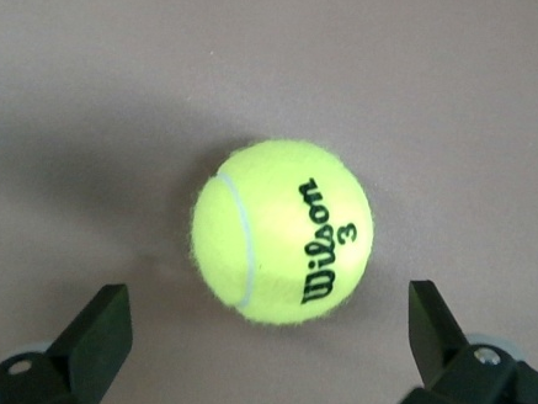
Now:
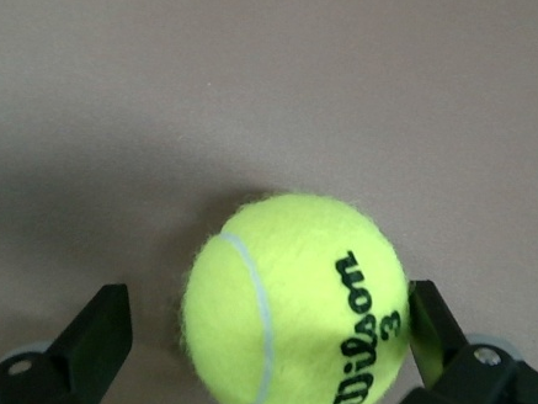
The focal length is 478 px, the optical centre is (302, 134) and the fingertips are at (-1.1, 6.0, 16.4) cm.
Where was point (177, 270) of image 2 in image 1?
[187, 206]
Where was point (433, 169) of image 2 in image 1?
[407, 122]
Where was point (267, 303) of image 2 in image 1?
[247, 219]
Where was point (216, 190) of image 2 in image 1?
[219, 142]
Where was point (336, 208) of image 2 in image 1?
[305, 148]
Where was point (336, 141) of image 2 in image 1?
[322, 99]
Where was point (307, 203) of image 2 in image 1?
[280, 145]
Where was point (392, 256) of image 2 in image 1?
[353, 184]
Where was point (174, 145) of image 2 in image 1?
[183, 106]
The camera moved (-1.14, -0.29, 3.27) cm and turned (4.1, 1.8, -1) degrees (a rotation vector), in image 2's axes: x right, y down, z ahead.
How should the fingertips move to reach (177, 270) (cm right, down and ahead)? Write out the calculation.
Match in image 1: (187, 206)
Lens distortion: small
With the camera's turn undone = (187, 206) rotated by (-4.1, -1.8, 1) degrees = (168, 240)
Shift in y = 240 - 270 = -30 px
Pixels from centre = 240 - 134 = 106 px
Depth = (focal length * move down - pixels from centre * move ahead) / shift = (478 * (-0.29) - 106 * 3.27) / (-30) = (-138.62 - 346.62) / (-30) = -485.24 / (-30) = 16.2 cm
Right of the camera = (x - centre x) * depth / focal length = (177 - 302) * 16.2 / 478 = -4.2 cm
Down from the camera = (y - centre y) * depth / focal length = (270 - 134) * 16.2 / 478 = 4.6 cm
From the fingertips = (right, down, depth) - fingertips = (-4.2, 4.6, 16.2) - (-1.1, 6.0, 16.4) = (-3.1, -1.4, -0.2) cm
Between the fingers? maybe
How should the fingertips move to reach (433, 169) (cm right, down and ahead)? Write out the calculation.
Match in image 1: (407, 122)
Lens distortion: small
With the camera's turn undone = (407, 122) rotated by (-4.1, -1.8, 1) degrees = (391, 158)
Shift in x = 391 - 433 = -42 px
Pixels from centre = 391 - 302 = 89 px
Depth = (focal length * move right - pixels from centre * move ahead) / shift = (478 * (-1.14) - 89 * 3.27) / (-42) = (-544.92 - 291.03) / (-42) = -835.95 / (-42) = 19.9 cm
Right of the camera = (x - centre x) * depth / focal length = (433 - 302) * 19.9 / 478 = 5.5 cm
Down from the camera = (y - centre y) * depth / focal length = (169 - 134) * 19.9 / 478 = 1.5 cm
From the fingertips = (right, down, depth) - fingertips = (5.5, 1.5, 19.9) - (-1.1, 6.0, 16.4) = (6.6, -4.5, 3.5) cm
Between the fingers? no
